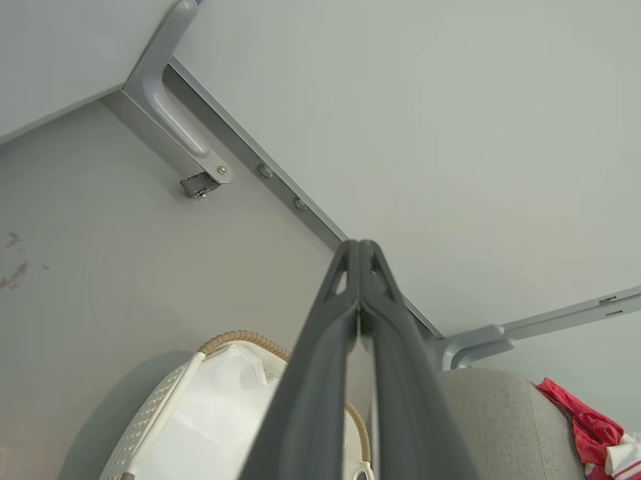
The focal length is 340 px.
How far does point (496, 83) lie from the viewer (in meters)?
0.49

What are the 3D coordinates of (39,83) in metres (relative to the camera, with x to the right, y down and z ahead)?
(-0.288, -0.161, 0.353)

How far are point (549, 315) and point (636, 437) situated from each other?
0.33 metres

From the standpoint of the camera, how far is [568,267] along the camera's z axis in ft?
2.22

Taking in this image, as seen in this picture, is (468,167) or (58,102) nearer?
(58,102)

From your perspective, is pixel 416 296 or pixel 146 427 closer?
pixel 146 427

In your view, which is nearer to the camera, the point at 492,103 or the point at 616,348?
the point at 492,103

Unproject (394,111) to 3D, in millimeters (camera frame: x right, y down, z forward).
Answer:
(128, -222, 565)

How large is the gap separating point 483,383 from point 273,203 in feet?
1.82

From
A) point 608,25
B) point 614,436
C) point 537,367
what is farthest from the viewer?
point 537,367

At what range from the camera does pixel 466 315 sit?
33.42 inches

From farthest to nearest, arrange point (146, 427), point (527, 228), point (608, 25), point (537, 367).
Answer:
point (537, 367) → point (527, 228) → point (608, 25) → point (146, 427)

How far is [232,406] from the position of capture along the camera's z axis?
0.46 m

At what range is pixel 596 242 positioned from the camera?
618mm

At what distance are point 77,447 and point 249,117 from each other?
0.55 m

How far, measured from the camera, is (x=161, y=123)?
0.54 meters

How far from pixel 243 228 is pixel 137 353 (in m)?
0.29

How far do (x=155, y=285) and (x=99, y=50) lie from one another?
312mm

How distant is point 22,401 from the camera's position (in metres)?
0.37

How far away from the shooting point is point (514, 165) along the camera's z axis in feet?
1.86

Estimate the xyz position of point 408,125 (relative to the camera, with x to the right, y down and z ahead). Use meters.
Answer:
(0.155, -0.201, 0.574)

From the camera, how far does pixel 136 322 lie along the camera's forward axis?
48.5 centimetres

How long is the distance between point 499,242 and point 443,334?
1.174 ft
